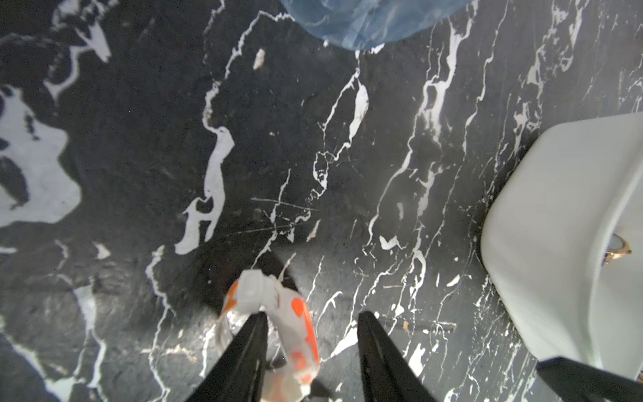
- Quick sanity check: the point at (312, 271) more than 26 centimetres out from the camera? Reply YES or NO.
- NO
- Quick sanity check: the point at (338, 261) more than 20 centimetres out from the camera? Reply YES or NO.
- NO
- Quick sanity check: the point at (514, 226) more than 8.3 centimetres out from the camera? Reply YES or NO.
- YES
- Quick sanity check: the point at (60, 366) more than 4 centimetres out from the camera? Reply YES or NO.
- YES
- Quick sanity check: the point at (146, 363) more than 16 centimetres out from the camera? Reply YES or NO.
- NO
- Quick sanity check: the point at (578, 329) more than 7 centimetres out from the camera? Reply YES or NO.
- YES
